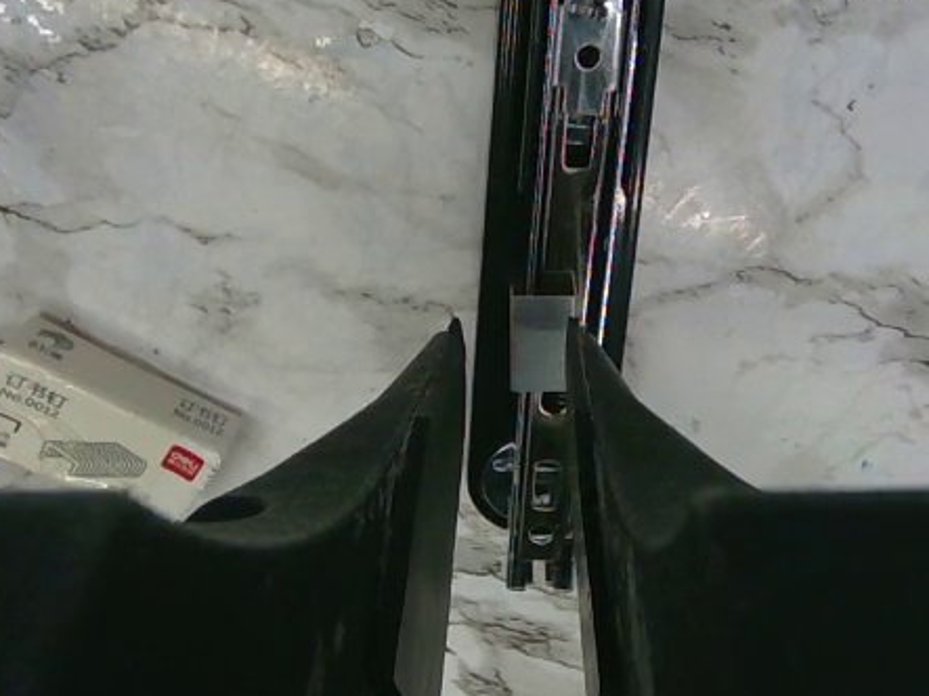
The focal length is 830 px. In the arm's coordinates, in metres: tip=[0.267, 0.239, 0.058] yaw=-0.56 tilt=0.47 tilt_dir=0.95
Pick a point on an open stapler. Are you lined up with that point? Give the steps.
Open stapler: at (596, 91)
Spot straight below the gripper: (515, 314)
Offset right in the image ≈ 0.015 m
Offset up in the image ≈ 0.044 m
Image right, in the arm's axes = (cos(yaw), sin(yaw)) = (cos(-0.56), sin(-0.56)) = (0.847, -0.531)
Image up, in the arm's axes = (-sin(yaw), cos(yaw)) = (0.531, 0.847)
Move = offset right × image right + offset up × image up = 0.015 × (0.847, -0.531) + 0.044 × (0.531, 0.847) = (0.036, 0.029) m
Goal = tip + move = (0.267, 0.239) + (0.036, 0.029) = (0.303, 0.268) m
Length of the move = √(0.036² + 0.029²) = 0.046 m
Lined up (within 0.02 m)? 0.046 ≥ 0.02, so no
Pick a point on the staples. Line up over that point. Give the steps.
Staples: at (539, 334)
Spot straight below the gripper: (515, 314)
Offset right in the image ≈ 0.005 m
Offset up in the image ≈ -0.004 m
Image right, in the arm's axes = (cos(yaw), sin(yaw)) = (cos(-0.56), sin(-0.56)) = (0.847, -0.531)
Image up, in the arm's axes = (-sin(yaw), cos(yaw)) = (0.531, 0.847)
Move = offset right × image right + offset up × image up = 0.005 × (0.847, -0.531) + (-0.004) × (0.531, 0.847) = (0.002, -0.006) m
Goal = tip + move = (0.267, 0.239) + (0.002, -0.006) = (0.269, 0.233) m
Length of the move = √(0.002² + (-0.006)²) = 0.006 m
Lined up before moving (within 0.02 m)? 0.006 < 0.02, so yes
